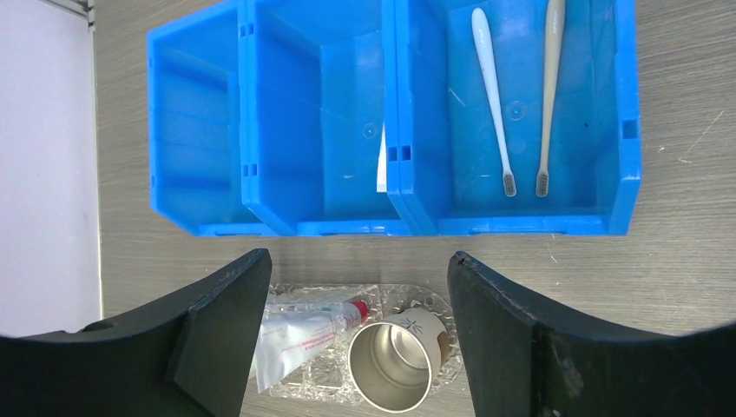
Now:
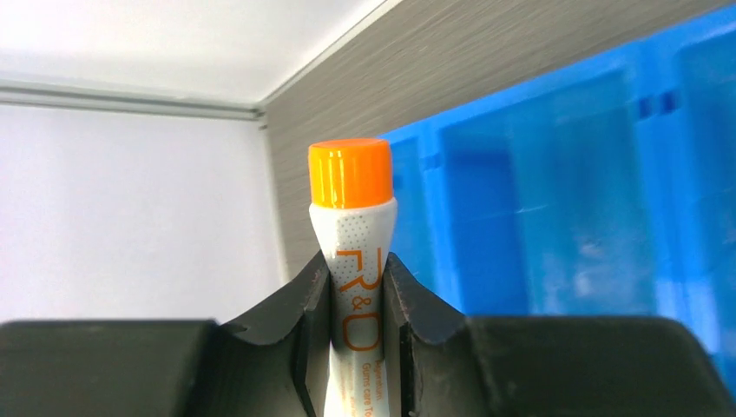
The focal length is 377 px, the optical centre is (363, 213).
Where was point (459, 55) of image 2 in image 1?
out of view
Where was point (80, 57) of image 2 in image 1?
out of view
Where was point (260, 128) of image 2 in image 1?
[88, 25]
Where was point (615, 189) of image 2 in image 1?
hidden
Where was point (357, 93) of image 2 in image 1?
out of view
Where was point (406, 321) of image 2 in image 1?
on the gripper
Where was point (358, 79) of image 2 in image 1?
out of view
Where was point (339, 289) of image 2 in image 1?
moved
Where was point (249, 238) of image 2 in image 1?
[53, 144]
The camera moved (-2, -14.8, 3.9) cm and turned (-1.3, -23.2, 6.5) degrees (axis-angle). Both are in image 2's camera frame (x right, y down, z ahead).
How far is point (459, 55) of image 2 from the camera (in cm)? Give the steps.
Match in image 1: out of view, so can't triangulate
Depth by eye: about 40.8 cm
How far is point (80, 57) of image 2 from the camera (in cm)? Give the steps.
Match in image 1: out of view, so can't triangulate
Depth by eye: about 53.8 cm
